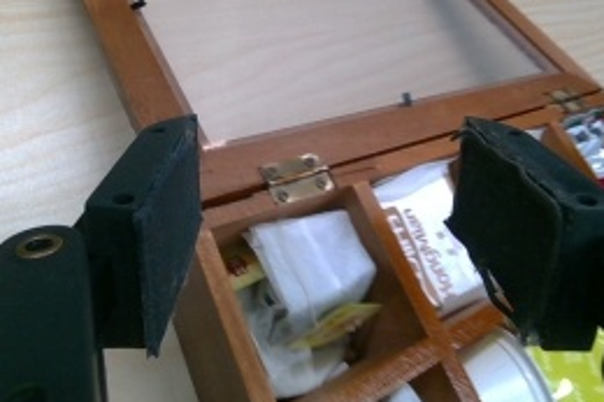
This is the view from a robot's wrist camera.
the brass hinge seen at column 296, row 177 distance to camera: 17.4 cm
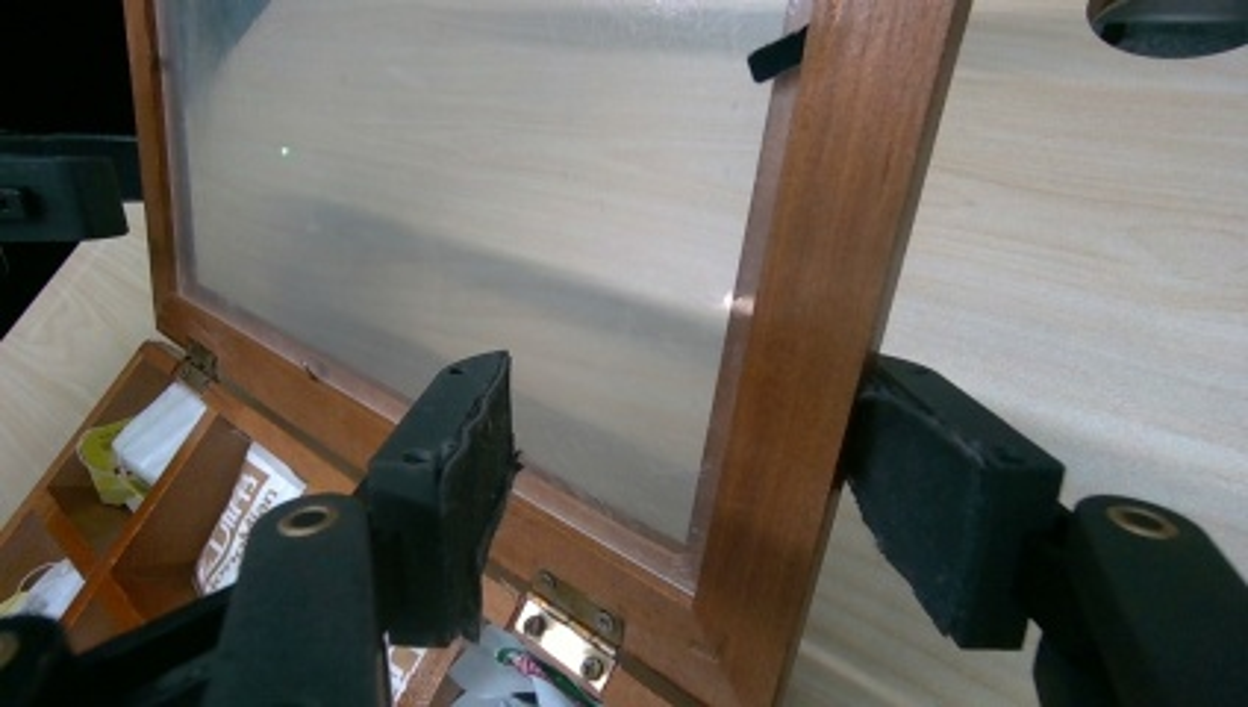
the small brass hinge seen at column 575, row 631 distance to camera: 13.0 cm
